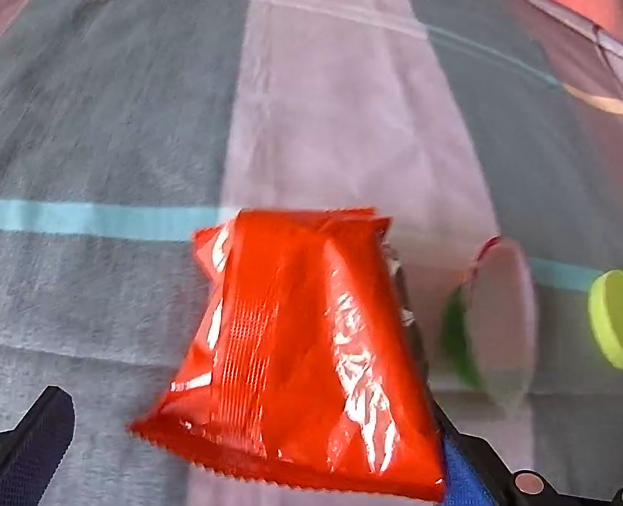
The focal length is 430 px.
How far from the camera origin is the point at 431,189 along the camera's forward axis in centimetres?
19.8

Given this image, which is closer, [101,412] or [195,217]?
[101,412]

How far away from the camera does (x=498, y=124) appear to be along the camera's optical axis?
24.9 centimetres

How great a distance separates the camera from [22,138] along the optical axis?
0.520ft

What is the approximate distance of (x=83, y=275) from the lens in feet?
0.445

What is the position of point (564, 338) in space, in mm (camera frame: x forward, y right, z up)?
(177, 124, -38)

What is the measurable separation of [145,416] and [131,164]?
4.07 inches

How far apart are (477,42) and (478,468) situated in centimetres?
33.8

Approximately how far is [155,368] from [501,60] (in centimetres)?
33.9

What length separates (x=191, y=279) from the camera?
14.5 cm

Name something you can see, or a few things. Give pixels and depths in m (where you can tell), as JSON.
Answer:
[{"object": "orange-red snack bag", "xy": [302, 349], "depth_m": 0.107}, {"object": "lime-green lid", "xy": [621, 319]}, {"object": "clear plastic cup", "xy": [496, 328]}]

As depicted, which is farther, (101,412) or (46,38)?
(46,38)

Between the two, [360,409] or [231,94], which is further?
[231,94]

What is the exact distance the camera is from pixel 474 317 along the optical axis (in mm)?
126

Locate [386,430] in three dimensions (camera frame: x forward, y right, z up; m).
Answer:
(0.096, 0.020, -0.042)

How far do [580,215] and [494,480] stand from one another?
0.215 m

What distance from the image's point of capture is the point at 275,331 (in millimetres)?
109

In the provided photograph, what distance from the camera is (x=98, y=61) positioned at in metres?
0.194
